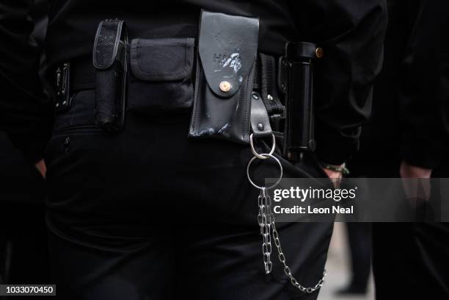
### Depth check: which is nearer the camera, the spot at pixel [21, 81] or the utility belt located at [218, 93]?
the utility belt located at [218, 93]

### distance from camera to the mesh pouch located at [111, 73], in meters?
1.2 metres

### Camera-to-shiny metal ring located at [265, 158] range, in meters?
1.2 metres

